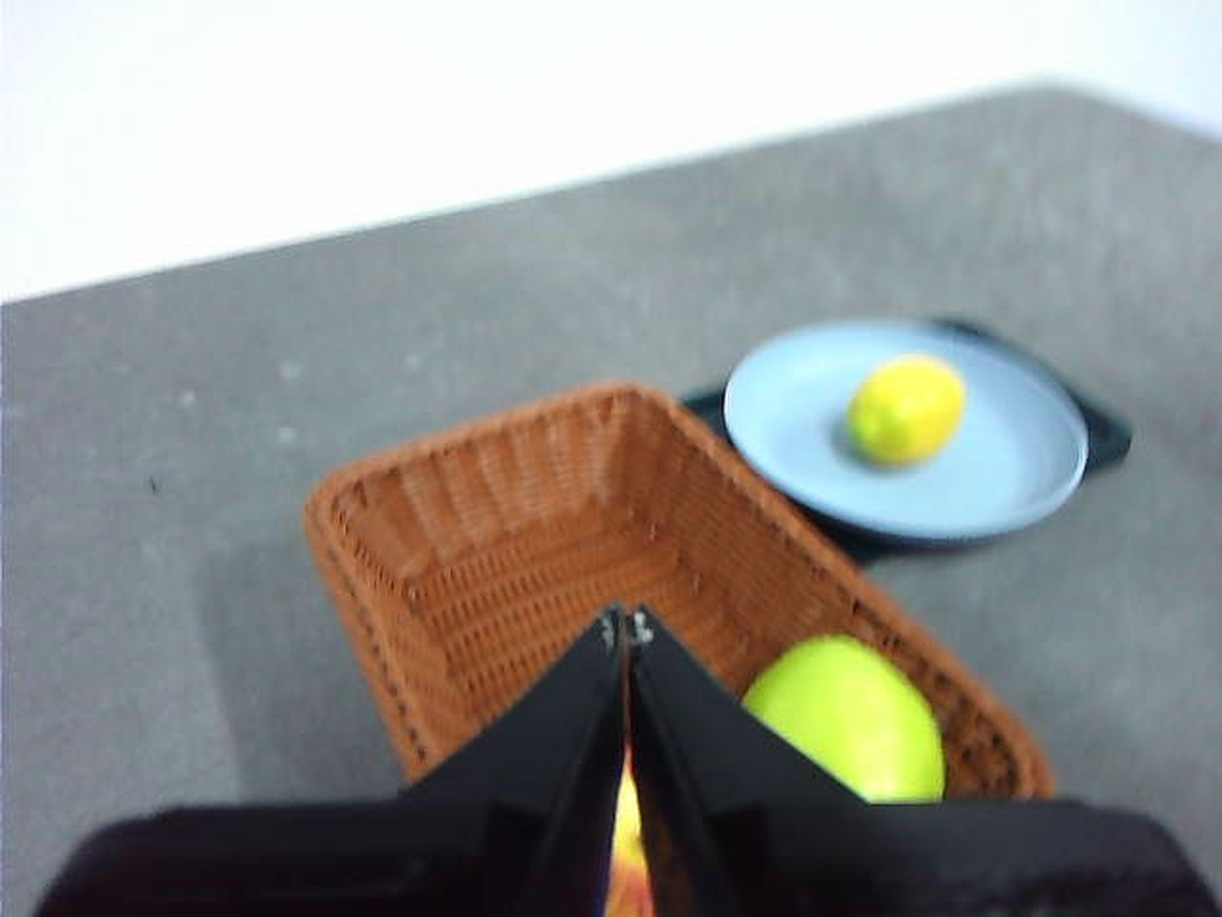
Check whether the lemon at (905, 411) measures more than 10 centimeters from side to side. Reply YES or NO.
NO.
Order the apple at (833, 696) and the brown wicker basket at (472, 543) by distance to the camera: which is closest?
The apple.
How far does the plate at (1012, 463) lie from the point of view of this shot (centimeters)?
50.2 centimeters.
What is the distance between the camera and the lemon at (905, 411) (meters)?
0.466 meters.
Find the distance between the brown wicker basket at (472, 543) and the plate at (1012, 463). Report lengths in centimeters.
31.0 centimeters.
